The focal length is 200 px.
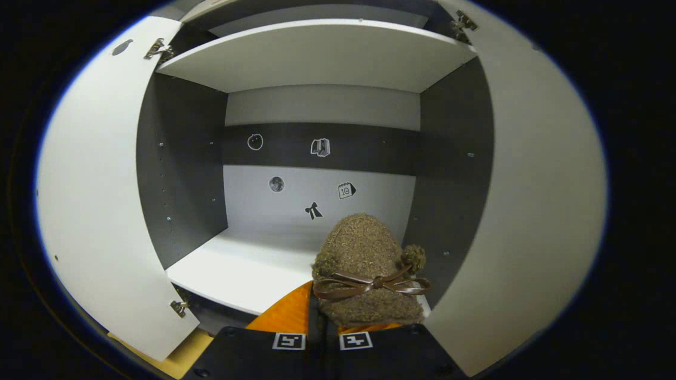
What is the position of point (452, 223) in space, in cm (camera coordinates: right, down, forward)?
(17.2, 5.5, 24.4)

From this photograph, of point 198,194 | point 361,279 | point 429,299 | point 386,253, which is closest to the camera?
point 361,279

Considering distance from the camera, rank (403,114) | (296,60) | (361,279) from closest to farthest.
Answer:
(361,279) → (296,60) → (403,114)

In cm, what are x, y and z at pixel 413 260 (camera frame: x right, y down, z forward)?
(5.5, 5.6, 12.0)

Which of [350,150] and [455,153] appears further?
[350,150]

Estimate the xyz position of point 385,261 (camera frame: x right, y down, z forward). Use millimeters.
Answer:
(34, 56, 123)

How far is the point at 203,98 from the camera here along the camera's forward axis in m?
0.309

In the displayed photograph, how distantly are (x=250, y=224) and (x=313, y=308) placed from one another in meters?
0.465

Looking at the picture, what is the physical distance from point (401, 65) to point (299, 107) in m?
0.263

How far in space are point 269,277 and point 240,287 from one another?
0.064 m

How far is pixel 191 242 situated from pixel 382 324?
0.437 m

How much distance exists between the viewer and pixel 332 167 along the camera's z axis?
44.7cm

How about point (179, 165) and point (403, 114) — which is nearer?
point (179, 165)

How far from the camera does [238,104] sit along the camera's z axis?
41.6cm

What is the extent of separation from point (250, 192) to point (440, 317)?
517mm

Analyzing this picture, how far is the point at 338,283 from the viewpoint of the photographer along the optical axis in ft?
0.342

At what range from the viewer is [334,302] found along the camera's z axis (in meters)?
0.092

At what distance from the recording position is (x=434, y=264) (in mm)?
265

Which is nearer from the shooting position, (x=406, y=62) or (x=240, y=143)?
(x=406, y=62)

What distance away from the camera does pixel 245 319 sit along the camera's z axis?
31.7 centimetres

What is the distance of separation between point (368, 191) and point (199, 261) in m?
0.432

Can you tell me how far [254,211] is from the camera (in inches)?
18.95

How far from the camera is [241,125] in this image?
1.411 feet
